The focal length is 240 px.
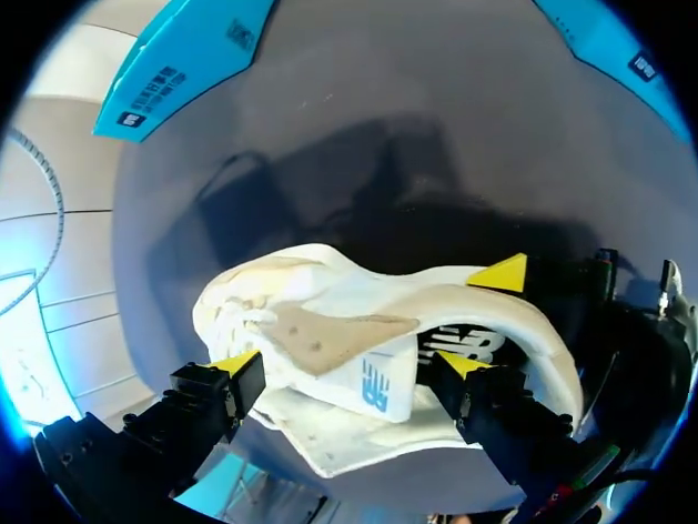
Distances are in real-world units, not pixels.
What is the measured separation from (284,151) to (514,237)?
0.691 ft

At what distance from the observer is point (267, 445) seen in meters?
0.257

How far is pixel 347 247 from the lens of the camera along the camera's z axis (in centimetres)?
18.8

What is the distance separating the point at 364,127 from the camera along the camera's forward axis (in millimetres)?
173

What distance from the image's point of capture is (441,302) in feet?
0.291

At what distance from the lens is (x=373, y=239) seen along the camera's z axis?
0.181 m

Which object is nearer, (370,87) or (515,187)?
(515,187)

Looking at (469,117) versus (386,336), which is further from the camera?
(469,117)

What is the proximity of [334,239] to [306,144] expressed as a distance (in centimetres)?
9.1

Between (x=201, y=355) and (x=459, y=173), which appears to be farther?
(x=201, y=355)

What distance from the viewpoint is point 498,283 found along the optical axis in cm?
11.2

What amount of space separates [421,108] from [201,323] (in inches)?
10.25

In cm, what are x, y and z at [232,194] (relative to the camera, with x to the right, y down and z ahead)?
(-12.5, -7.2, 22.3)

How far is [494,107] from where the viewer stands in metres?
0.135

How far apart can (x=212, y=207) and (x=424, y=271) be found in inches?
9.26

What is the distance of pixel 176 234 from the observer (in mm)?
265

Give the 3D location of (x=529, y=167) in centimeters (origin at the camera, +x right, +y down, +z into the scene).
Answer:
(14.3, -7.6, 13.3)
